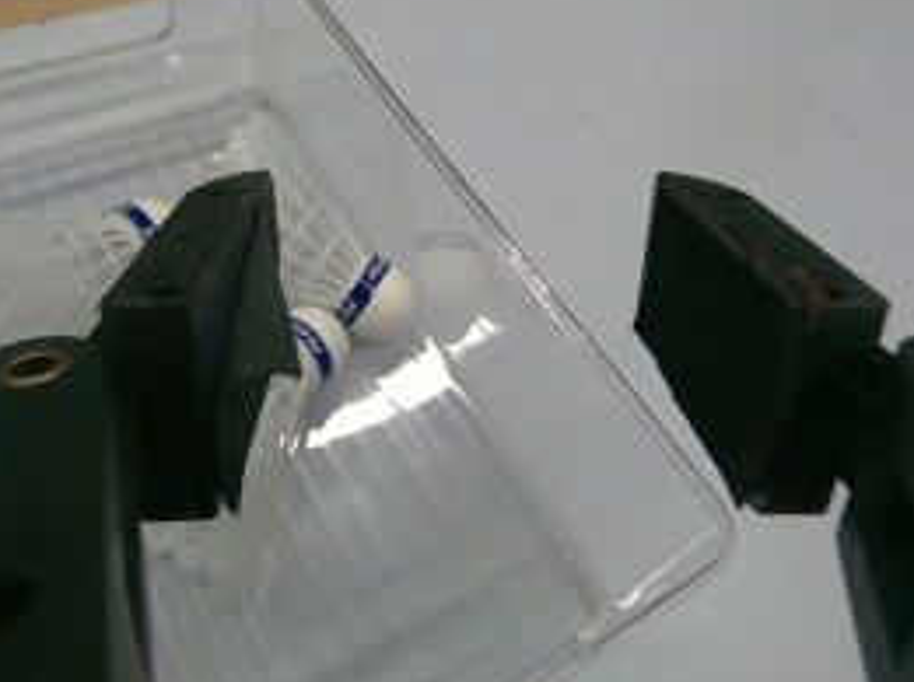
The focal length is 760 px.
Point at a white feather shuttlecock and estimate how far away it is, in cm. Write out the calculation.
Pixel: (208, 543)
Edge pixels: (185, 565), (341, 325)
Span in the image = sqrt((341 - 185)^2 + (565 - 325)^2) = 286 px
Physical span: about 8.2 cm
Depth = focal length * physical span / span in the image = 760 * 8.2 / 286 = 21.8 cm
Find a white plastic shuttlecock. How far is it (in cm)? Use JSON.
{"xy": [29, 264], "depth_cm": 20.7}
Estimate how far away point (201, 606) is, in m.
0.207
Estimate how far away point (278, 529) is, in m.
0.222
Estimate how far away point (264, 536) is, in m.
0.220
